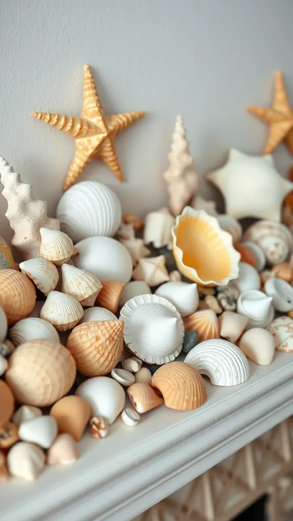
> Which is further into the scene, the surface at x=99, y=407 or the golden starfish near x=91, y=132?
the golden starfish near x=91, y=132
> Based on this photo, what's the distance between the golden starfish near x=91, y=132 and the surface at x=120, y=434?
roughly 28.2 centimeters
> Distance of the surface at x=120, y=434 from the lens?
roughly 45.5 centimeters
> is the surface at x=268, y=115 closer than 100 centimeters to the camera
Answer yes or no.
yes
